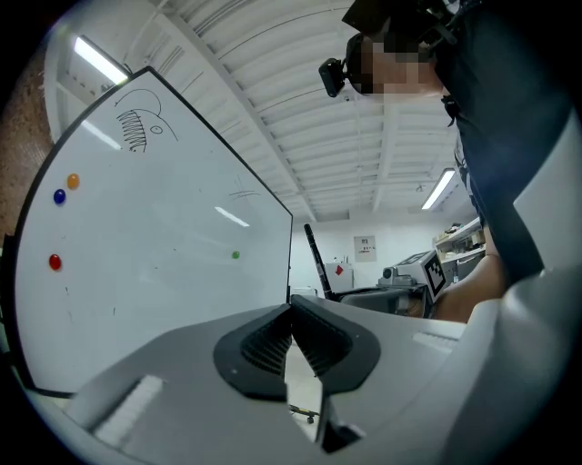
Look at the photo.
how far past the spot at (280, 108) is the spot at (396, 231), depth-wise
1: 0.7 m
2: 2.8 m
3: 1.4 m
3
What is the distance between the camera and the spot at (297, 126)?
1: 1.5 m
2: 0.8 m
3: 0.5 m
1
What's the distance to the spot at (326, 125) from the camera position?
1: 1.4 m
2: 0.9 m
1
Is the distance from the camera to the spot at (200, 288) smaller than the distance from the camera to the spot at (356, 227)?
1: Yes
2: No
1
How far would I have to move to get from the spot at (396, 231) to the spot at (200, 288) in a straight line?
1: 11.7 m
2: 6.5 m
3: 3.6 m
3
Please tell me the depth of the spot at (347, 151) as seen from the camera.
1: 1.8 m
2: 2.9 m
1
